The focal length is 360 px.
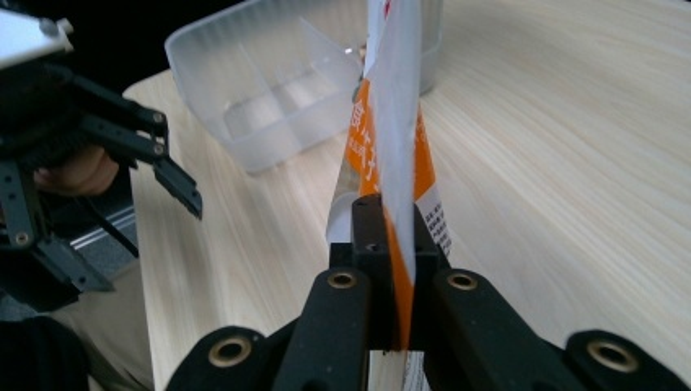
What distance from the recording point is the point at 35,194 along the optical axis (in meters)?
0.192

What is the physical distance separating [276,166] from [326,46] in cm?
13.4

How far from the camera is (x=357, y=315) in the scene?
6.1 centimetres

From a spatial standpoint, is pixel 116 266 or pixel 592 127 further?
pixel 116 266

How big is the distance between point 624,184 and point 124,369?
0.463 metres

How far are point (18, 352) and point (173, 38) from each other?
0.312 m

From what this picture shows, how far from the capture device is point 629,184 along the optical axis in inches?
10.04

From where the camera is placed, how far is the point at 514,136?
305mm

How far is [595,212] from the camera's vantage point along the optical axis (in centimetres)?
24.7

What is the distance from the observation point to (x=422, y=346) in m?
0.077

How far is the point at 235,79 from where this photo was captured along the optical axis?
39.2 centimetres

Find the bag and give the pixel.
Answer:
(395, 98)

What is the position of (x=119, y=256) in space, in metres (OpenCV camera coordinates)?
(-0.735, 0.199, 1.148)

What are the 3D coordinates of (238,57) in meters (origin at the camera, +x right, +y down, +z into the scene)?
(-0.114, -0.148, 0.379)

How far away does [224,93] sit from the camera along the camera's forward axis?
0.395 meters

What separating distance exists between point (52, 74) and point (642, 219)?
380 mm

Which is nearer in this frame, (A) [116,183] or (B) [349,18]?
(B) [349,18]

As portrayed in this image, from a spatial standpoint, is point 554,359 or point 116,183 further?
point 116,183
